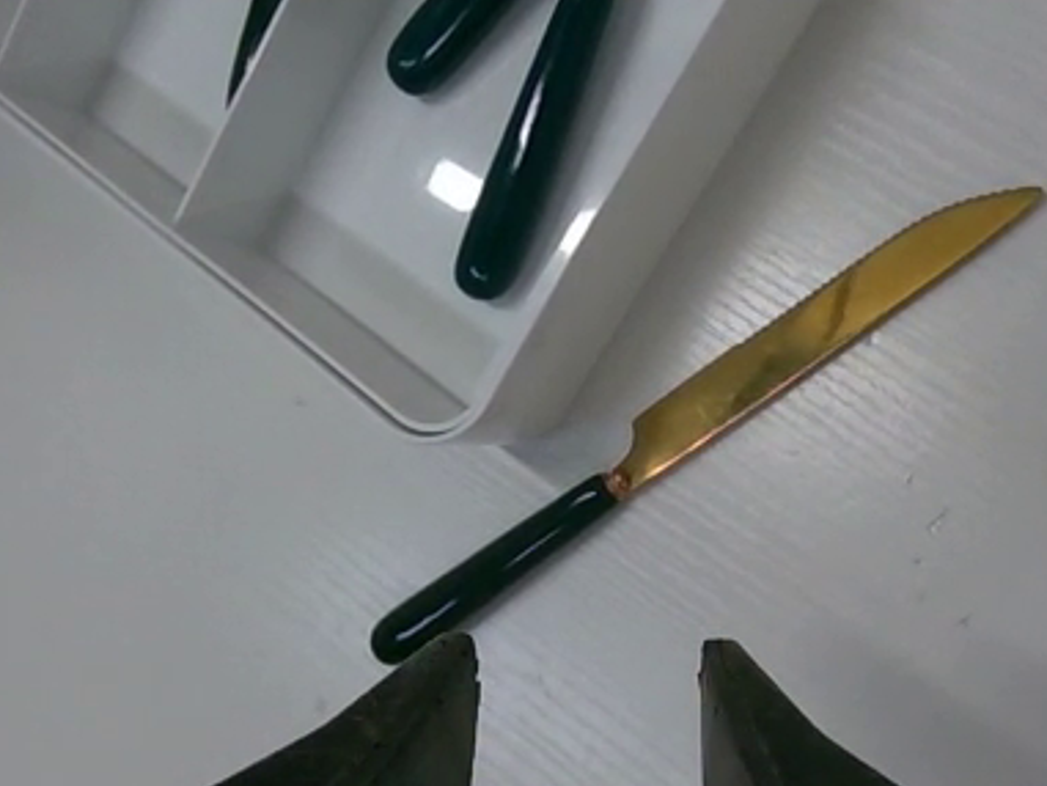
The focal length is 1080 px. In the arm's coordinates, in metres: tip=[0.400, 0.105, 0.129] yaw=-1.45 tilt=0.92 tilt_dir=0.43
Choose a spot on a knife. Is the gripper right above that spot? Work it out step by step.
Knife: pixel (762, 366)
Where the gripper would land: (783, 598)
Offset right in the picture ≈ -0.005 m
Offset up in the picture ≈ 0.054 m
Picture right, in the arm's axes = (cos(yaw), sin(yaw)) = (cos(-1.45), sin(-1.45)) = (0.121, -0.993)
Picture up, in the arm's axes = (-sin(yaw), cos(yaw)) = (0.993, 0.121)
Move = offset right × picture right + offset up × picture up = -0.005 × (0.121, -0.993) + 0.054 × (0.993, 0.121) = (0.053, 0.011) m
Target = tip + move = (0.400, 0.105) + (0.053, 0.011) = (0.453, 0.116) m
Distance to move = √(0.053² + 0.011²) = 0.054 m
Lined up (within 0.02 m)? 0.054 ≥ 0.02, so no
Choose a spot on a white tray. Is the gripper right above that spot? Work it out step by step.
White tray: pixel (317, 193)
Where the gripper would land: (783, 598)
Offset right in the picture ≈ -0.127 m
Offset up in the picture ≈ 0.106 m
Picture right, in the arm's axes = (cos(yaw), sin(yaw)) = (cos(-1.45), sin(-1.45)) = (0.121, -0.993)
Picture up, in the arm's axes = (-sin(yaw), cos(yaw)) = (0.993, 0.121)
Move = offset right × picture right + offset up × picture up = -0.127 × (0.121, -0.993) + 0.106 × (0.993, 0.121) = (0.090, 0.139) m
Target = tip + move = (0.400, 0.105) + (0.090, 0.139) = (0.490, 0.244) m
Distance to move = √(0.090² + 0.139²) = 0.166 m
Lined up (within 0.02 m)? 0.166 ≥ 0.02, so no
